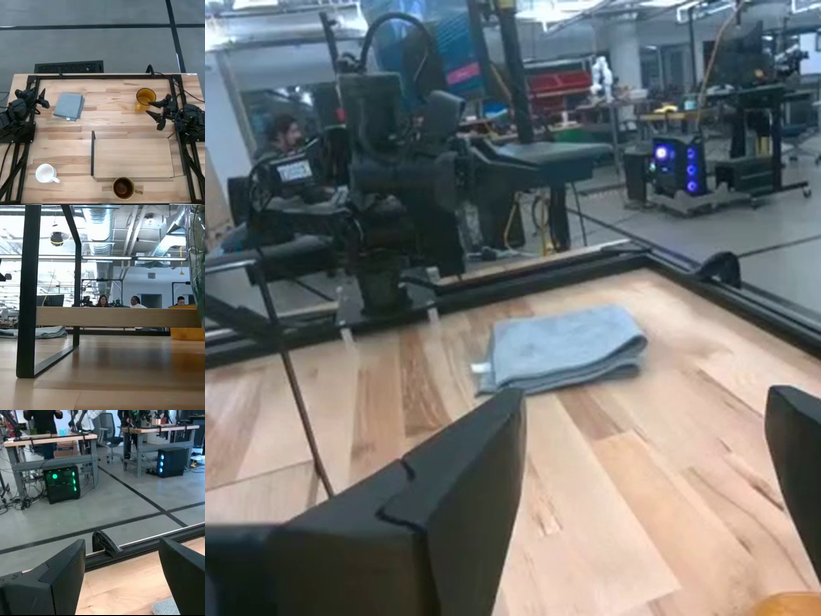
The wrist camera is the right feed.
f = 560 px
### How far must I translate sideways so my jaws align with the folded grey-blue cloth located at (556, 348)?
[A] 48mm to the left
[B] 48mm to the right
A

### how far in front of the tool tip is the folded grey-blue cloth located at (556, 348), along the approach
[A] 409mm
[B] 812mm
A

